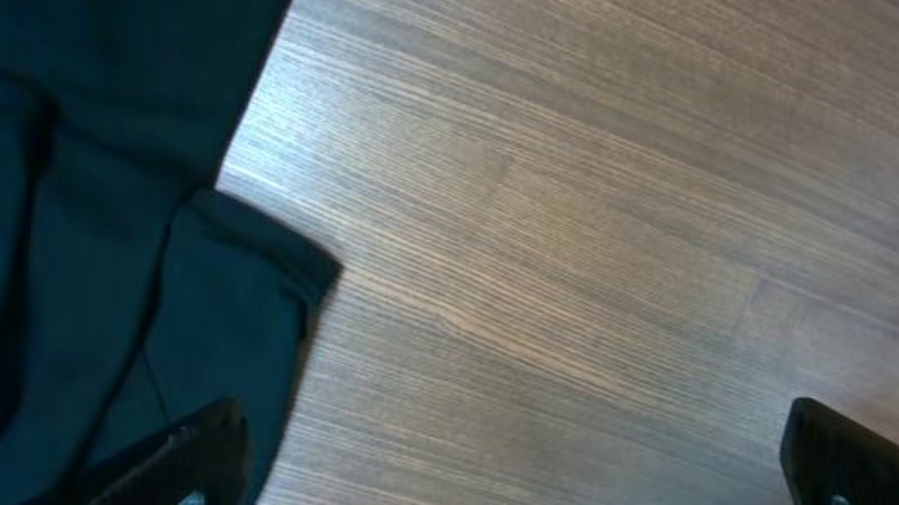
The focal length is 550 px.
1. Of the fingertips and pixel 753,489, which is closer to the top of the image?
the fingertips
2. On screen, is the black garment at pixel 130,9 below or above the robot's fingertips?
above
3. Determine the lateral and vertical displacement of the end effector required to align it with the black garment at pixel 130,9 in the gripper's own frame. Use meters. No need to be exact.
left by 0.19 m / up by 0.05 m
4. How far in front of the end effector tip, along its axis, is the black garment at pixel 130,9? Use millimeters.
212 mm
